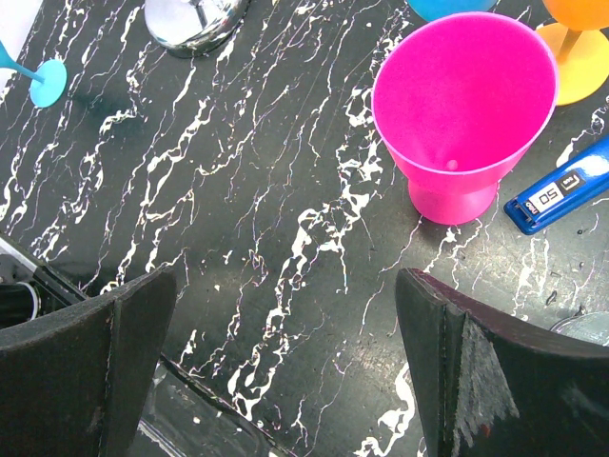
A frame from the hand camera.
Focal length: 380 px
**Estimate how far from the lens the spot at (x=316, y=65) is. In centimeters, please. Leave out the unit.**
39.7

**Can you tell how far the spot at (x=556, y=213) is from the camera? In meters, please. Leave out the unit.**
0.286

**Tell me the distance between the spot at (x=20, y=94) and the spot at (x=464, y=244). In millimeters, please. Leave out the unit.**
667

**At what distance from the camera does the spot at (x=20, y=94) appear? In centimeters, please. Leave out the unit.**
57.2

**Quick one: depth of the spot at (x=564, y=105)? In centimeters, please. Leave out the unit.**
30.9

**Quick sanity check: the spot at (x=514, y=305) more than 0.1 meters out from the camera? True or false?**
True.

